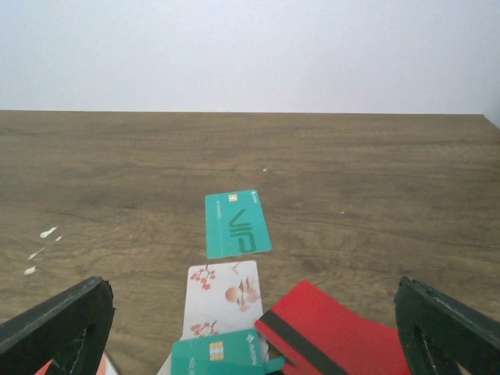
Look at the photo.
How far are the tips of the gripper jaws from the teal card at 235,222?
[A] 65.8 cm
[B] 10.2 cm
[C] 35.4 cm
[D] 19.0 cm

[D]

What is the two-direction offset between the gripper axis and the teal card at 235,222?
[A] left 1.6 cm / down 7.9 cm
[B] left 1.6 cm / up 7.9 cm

[A]

